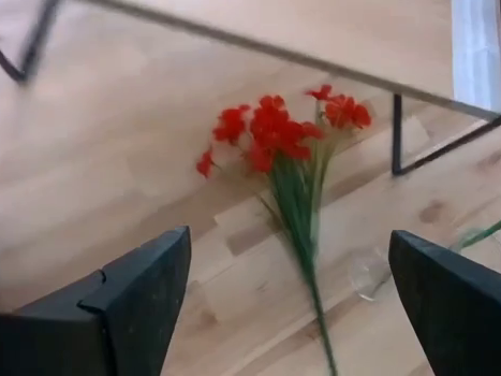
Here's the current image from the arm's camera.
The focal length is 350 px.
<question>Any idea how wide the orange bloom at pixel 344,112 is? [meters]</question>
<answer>0.030 m.</answer>
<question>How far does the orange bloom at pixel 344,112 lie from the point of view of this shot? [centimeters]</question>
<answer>38.9 cm.</answer>
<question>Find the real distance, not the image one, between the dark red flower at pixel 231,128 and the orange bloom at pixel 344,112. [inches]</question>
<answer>5.1 in.</answer>
